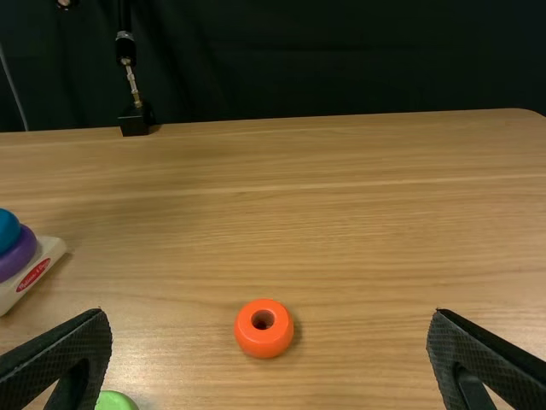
Guess how far the dark curtain at x=341, y=51 is from the lens. Measure in inches.
24.8 inches.
How far from the camera would you say pixel x=485, y=117 is in inches?
22.3 inches.
Can you measure pixel x=165, y=119 to the dark curtain at x=341, y=51 in inches?
15.5 inches.
Pixel x=113, y=153 from pixel x=188, y=153, distance in inches?
4.9 inches.
